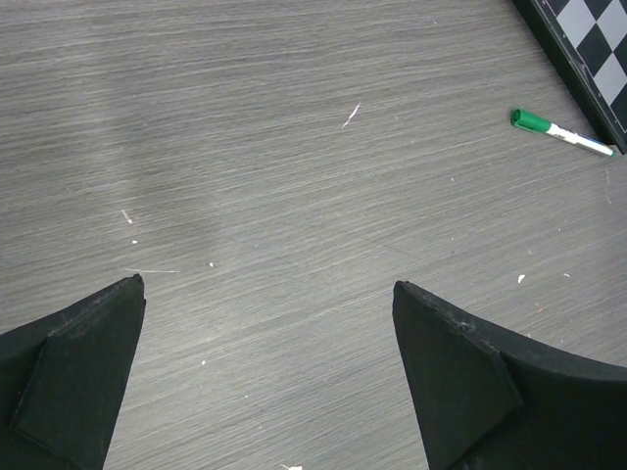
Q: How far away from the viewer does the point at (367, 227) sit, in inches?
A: 14.0 in
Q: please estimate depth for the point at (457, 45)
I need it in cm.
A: 37.6 cm
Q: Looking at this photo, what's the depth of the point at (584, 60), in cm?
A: 41.4 cm
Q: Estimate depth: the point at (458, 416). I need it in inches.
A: 3.9 in
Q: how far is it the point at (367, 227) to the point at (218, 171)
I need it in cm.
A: 13.1 cm
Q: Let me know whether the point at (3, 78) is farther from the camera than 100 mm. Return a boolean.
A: True
